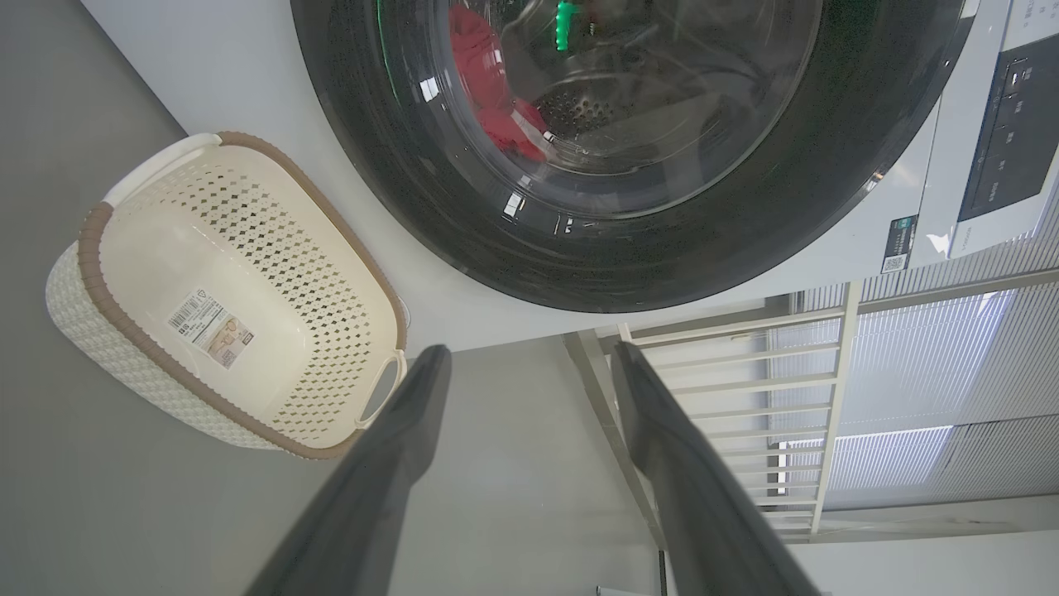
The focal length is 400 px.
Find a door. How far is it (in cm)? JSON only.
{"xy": [663, 264], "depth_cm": 40.5}
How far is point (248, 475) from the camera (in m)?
0.45
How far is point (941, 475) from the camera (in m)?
2.16
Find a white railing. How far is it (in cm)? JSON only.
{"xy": [744, 390], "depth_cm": 182.0}
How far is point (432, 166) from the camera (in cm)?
37.8
